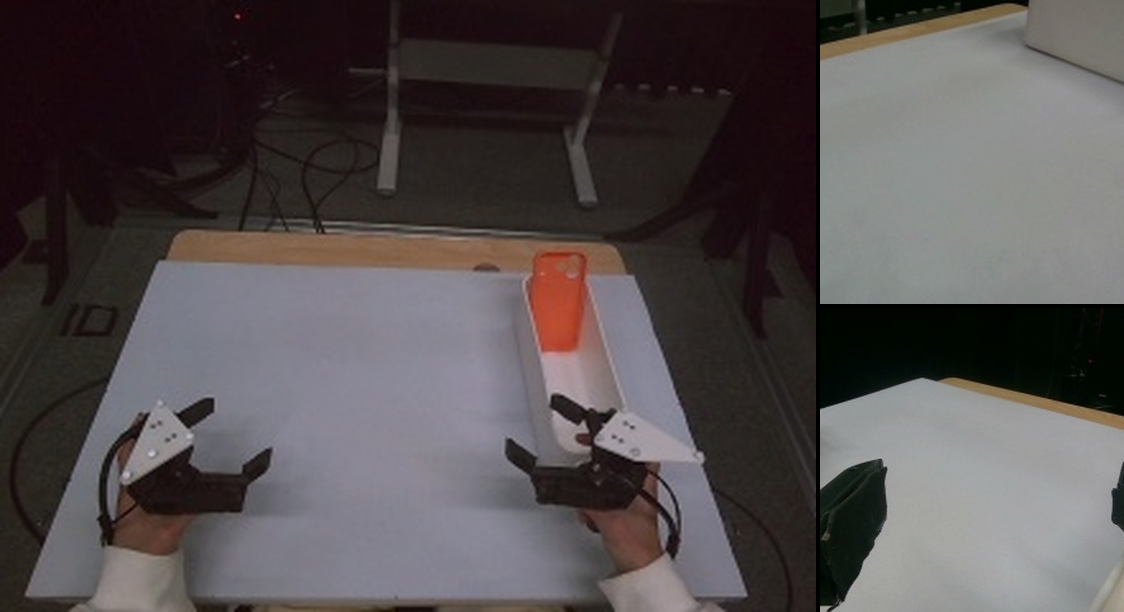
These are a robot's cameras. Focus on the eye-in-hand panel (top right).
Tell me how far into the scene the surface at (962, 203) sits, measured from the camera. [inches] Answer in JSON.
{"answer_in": 9.8}
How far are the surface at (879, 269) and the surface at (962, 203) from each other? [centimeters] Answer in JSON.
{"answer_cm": 7.6}
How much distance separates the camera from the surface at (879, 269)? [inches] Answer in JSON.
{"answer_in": 7.8}
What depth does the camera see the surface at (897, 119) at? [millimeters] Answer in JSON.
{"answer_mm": 328}
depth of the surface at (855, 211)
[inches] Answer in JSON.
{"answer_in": 9.1}
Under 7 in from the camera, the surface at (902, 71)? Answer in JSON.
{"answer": false}
